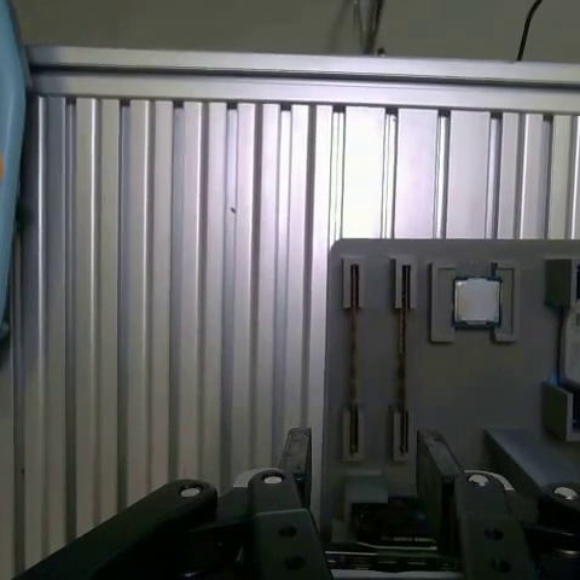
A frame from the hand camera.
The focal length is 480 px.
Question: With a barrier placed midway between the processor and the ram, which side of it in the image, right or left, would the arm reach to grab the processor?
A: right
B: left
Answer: A

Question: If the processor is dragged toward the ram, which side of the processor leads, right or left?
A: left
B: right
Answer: A

